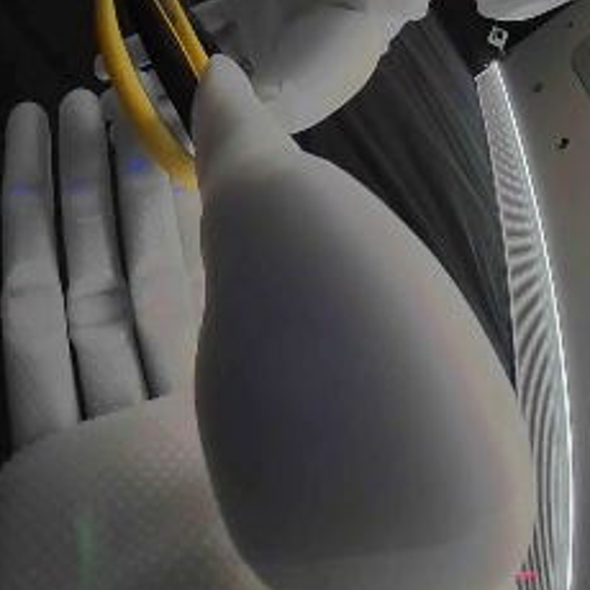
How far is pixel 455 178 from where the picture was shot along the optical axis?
1346mm

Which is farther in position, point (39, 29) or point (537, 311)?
point (537, 311)

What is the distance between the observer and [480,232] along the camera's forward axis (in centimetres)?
143.8

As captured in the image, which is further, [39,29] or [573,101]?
[573,101]

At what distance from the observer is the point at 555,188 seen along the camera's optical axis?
1510 mm

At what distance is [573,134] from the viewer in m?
1.475

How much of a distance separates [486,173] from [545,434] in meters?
1.148

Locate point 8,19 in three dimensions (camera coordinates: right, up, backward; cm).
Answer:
(-42.2, 30.5, -32.2)

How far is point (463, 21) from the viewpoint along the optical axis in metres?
2.033

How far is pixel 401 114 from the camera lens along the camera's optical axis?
109.5cm

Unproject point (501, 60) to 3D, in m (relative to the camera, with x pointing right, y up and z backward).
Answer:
(1.620, 1.354, -2.105)

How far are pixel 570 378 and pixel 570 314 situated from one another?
0.776ft

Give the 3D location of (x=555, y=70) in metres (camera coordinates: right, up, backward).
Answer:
(1.722, 1.064, -1.664)

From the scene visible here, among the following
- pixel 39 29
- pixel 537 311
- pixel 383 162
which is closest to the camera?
pixel 39 29

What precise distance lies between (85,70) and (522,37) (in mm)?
2838

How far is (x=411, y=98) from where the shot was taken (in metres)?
1.202

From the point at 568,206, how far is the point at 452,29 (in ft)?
4.662

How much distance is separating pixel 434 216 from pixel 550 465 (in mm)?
936

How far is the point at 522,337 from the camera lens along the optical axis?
4.701 feet

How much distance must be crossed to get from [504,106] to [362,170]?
6.063ft

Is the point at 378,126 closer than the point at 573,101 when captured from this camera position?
Yes

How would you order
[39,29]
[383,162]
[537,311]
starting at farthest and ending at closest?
[537,311] → [383,162] → [39,29]

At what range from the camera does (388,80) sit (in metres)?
1.088
